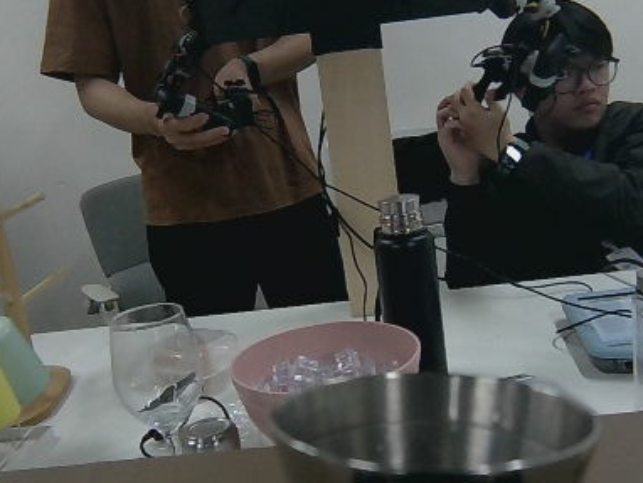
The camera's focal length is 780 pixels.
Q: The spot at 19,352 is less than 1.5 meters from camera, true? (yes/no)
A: Yes
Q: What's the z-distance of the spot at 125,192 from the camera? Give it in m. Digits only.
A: 2.24
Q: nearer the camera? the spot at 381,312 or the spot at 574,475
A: spot at 574,475
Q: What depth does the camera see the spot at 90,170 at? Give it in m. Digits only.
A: 2.58
